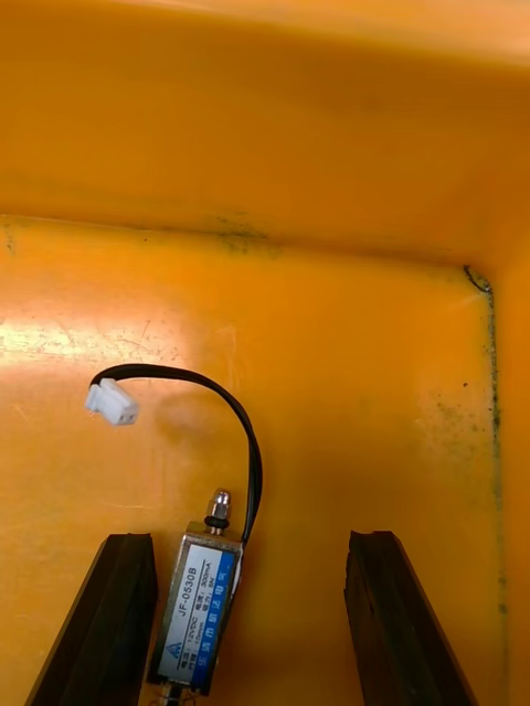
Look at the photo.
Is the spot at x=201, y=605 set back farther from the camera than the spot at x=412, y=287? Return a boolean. False
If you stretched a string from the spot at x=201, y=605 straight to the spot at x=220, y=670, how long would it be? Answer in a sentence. The real-world distance between the spot at x=201, y=605 and the spot at x=220, y=670 is approximately 0.026 m.
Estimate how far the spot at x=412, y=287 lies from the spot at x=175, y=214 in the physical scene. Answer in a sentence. The segment joining the spot at x=175, y=214 and the spot at x=412, y=287 has a length of 0.072 m.
